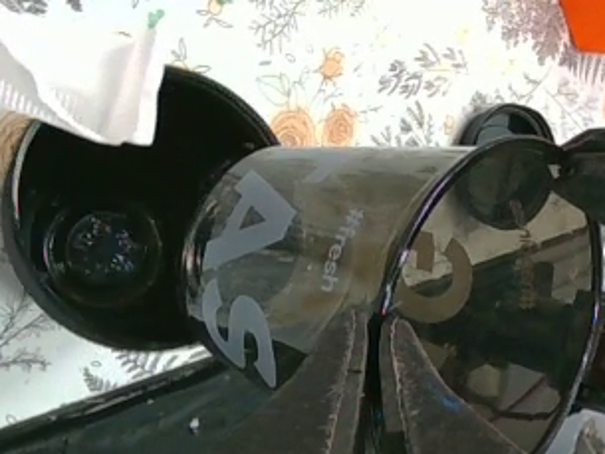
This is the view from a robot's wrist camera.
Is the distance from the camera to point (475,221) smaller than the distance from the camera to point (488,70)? yes
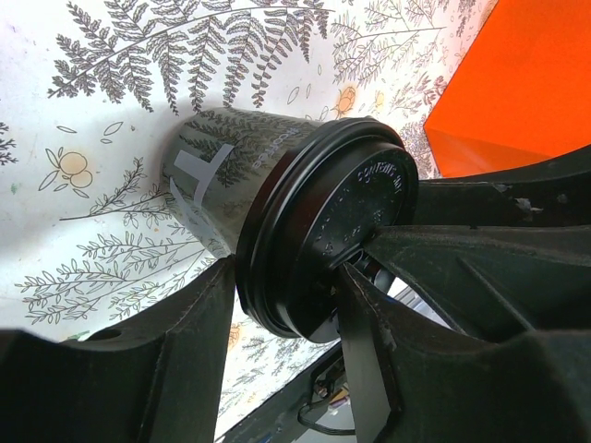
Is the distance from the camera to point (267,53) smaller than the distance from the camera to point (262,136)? no
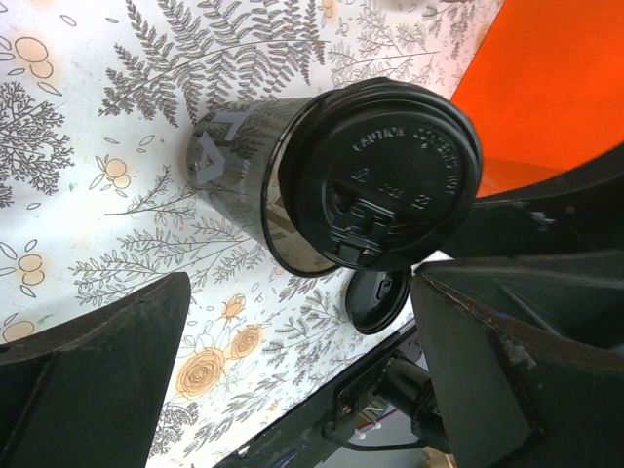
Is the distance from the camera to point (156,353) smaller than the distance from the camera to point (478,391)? no
